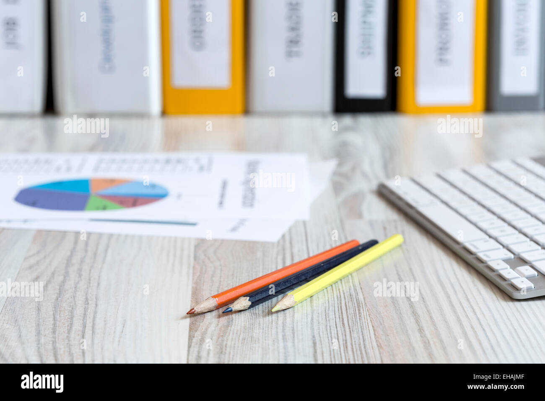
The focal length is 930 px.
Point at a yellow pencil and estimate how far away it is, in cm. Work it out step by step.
Position in the image: (338, 273)
Edge pixels: (272, 310), (402, 236)
Size in pixels = sqrt((402 - 272)^2 + (310 - 236)^2) = 150 px
True size: about 9.2 cm
Distance = focal length * true size / size in pixels = 930 * 9.2 / 150 = 57.0 cm
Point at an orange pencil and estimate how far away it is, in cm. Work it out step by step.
Position in the image: (267, 279)
Edge pixels: (187, 313), (357, 243)
Size in pixels = sqrt((357 - 187)^2 + (313 - 243)^2) = 184 px
True size: about 10.9 cm
Distance = focal length * true size / size in pixels = 930 * 10.9 / 184 = 55.1 cm
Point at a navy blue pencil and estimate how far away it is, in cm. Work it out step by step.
Position in the image: (297, 277)
Edge pixels: (223, 311), (377, 240)
Size in pixels = sqrt((377 - 223)^2 + (311 - 240)^2) = 170 px
True size: about 10.2 cm
Distance = focal length * true size / size in pixels = 930 * 10.2 / 170 = 55.8 cm
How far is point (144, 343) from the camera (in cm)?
50.9
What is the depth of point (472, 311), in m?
0.54
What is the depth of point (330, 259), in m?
0.59
